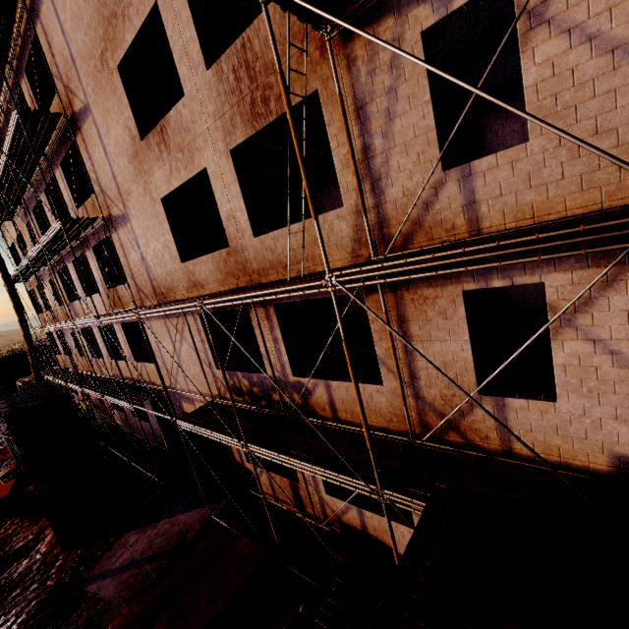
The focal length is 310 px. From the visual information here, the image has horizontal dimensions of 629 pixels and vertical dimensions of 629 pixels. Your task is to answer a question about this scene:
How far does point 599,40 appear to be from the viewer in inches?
145

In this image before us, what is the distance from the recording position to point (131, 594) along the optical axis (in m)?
9.77

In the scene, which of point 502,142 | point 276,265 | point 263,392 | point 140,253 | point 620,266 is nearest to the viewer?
point 620,266

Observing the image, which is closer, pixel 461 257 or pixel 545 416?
pixel 461 257

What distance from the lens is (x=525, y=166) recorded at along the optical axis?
14.6ft

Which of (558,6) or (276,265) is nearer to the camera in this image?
(558,6)

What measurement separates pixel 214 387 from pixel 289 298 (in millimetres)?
6098

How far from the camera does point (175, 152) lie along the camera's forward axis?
923 centimetres

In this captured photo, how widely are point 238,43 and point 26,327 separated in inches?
925

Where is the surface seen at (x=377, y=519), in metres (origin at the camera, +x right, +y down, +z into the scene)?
(1.74, 5.63, 8.65)

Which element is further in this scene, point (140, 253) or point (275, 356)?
point (140, 253)

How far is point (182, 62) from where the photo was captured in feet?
26.1

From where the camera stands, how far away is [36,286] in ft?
86.2

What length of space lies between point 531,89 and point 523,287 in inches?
366

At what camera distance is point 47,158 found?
15.1 m

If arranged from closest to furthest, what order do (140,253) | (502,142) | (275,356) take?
(275,356)
(502,142)
(140,253)

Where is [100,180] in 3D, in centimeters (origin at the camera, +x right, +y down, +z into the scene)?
(-869, -546, 1279)

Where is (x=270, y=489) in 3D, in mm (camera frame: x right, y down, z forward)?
(-1656, 6641, 11906)

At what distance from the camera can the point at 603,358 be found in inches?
179

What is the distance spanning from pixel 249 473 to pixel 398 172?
474 inches

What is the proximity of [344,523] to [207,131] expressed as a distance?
1184 centimetres

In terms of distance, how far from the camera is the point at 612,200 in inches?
158

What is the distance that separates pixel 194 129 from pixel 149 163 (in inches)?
110
